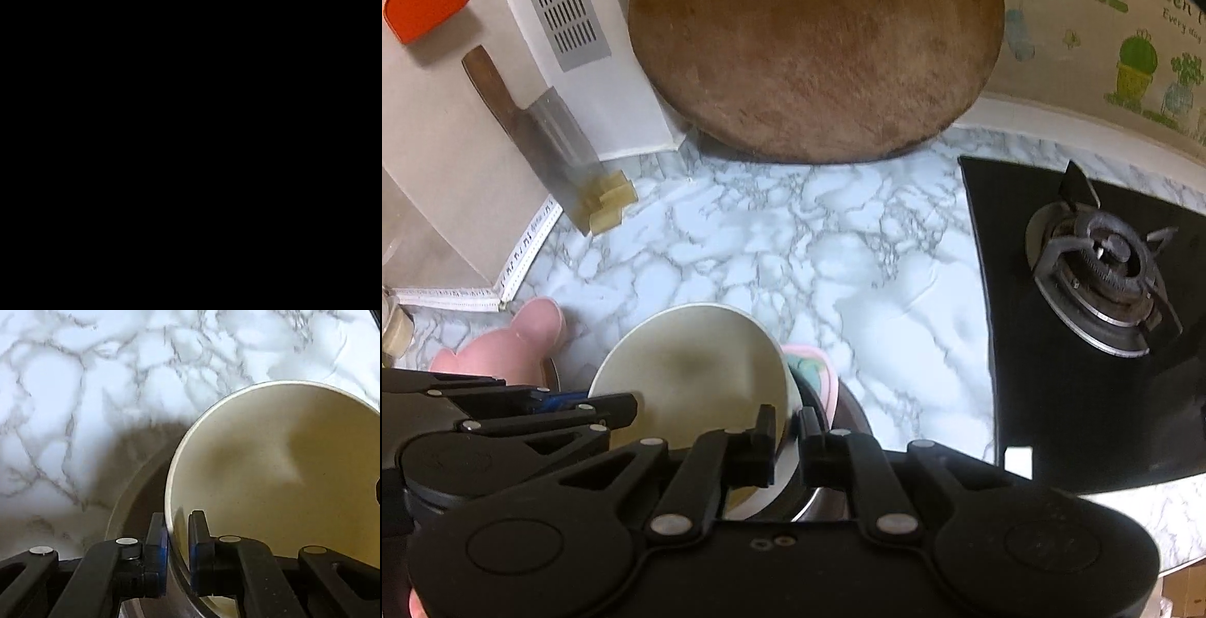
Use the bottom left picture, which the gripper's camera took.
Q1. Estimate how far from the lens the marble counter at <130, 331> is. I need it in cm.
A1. roughly 34.1cm

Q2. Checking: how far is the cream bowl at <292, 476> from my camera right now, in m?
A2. roughly 0.198m

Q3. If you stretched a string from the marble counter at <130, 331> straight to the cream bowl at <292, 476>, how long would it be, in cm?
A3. roughly 22.1cm

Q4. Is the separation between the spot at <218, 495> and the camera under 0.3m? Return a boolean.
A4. true

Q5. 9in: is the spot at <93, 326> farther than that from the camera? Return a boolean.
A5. true

